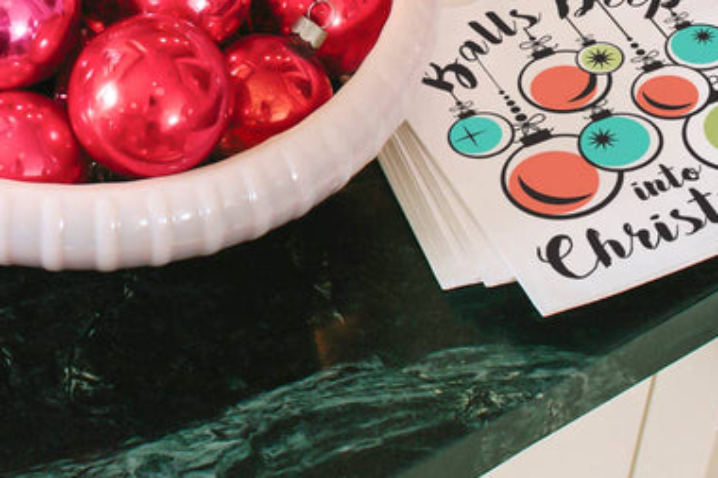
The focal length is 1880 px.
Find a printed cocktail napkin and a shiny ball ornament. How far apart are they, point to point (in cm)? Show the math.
Printed cocktail napkin: pixel (603, 127), depth: about 67.4 cm
Shiny ball ornament: pixel (150, 97), depth: about 55.5 cm
Gap across the image: about 14.4 cm
Depth gap = 67.4 - 55.5 = 11.9 cm
Distance = sqrt(gap across the image^2 + depth gap^2) = sqrt(14.4^2 + 11.9^2) = 18.7 cm
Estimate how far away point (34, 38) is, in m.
0.567
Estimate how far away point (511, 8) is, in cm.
71.6
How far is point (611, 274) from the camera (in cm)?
63.1
